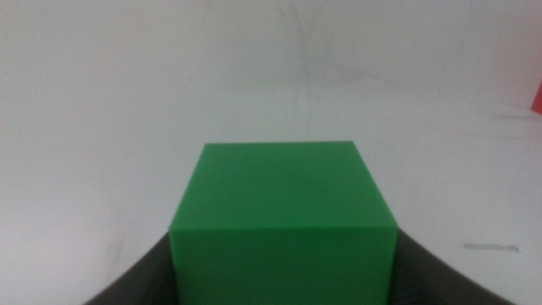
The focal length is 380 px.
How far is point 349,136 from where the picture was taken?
0.192 meters

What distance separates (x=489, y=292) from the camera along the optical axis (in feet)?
0.250

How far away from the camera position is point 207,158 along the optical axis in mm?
135

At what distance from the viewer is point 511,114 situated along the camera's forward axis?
19.5 centimetres

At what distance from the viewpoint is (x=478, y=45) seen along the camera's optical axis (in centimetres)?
18.0

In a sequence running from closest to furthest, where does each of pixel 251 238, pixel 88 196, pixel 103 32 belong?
pixel 251 238
pixel 103 32
pixel 88 196

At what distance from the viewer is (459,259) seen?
0.226 meters

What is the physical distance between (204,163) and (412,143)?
0.115 m

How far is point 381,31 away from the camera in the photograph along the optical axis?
172 mm

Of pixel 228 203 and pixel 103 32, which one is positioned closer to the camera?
pixel 228 203

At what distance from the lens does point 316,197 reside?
0.352ft

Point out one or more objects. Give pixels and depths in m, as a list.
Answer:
- green cube (284, 222): 0.093 m

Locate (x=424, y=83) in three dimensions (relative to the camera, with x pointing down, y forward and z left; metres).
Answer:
(-0.034, 0.184, -0.072)

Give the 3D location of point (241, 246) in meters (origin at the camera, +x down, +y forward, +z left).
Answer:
(0.022, 0.092, 0.008)

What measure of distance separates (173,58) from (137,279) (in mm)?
109

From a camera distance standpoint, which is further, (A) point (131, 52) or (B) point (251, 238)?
(A) point (131, 52)

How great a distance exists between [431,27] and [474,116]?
0.172 ft
